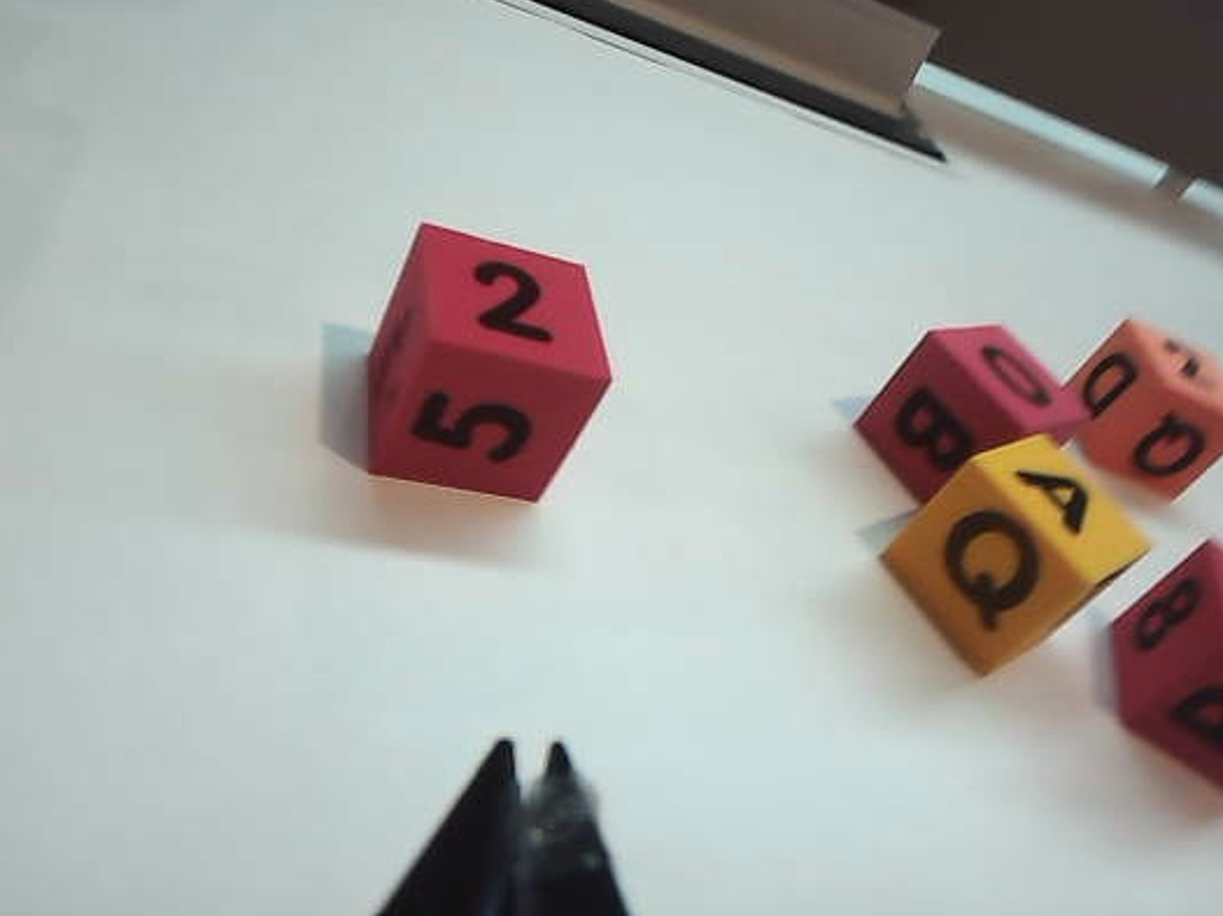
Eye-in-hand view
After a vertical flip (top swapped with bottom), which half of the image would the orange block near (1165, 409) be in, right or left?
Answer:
right
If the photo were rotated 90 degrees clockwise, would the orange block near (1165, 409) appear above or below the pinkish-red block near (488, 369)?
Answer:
below
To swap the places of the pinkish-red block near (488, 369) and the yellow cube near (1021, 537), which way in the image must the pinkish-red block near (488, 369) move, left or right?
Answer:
right
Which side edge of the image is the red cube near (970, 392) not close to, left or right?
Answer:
left
